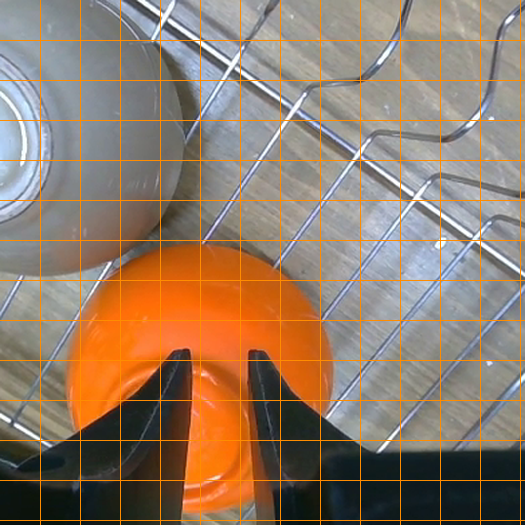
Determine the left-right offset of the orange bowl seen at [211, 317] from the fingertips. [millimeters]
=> Left: 4 mm
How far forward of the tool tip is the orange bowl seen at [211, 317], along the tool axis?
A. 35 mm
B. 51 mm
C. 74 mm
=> A
